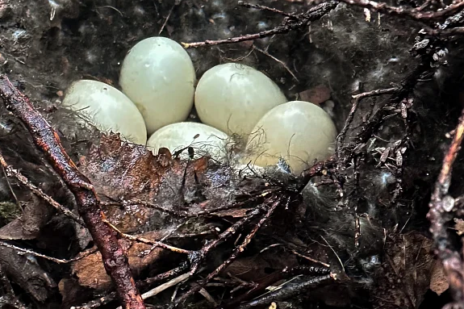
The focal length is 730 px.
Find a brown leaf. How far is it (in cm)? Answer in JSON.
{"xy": [150, 181], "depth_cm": 41.3}
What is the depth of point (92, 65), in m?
0.54
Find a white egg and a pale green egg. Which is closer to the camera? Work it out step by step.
White egg: pixel (159, 81), depth ≈ 50.9 cm
Pale green egg: pixel (292, 136), depth ≈ 46.1 cm
Comparison: 46.1 < 50.9
Closer to the camera: pale green egg
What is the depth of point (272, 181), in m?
0.38
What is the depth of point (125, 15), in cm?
54.8
